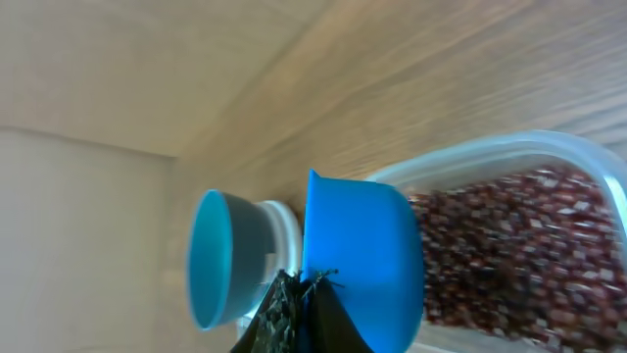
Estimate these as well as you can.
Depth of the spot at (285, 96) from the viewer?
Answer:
Maybe 509 millimeters.
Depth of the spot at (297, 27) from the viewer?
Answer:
Maybe 490 millimeters.
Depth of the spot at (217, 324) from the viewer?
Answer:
Maybe 342 millimeters.
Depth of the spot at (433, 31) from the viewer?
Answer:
Maybe 287 millimeters.
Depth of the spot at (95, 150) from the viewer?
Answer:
Maybe 1032 millimeters.
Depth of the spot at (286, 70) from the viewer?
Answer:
Maybe 520 millimeters.
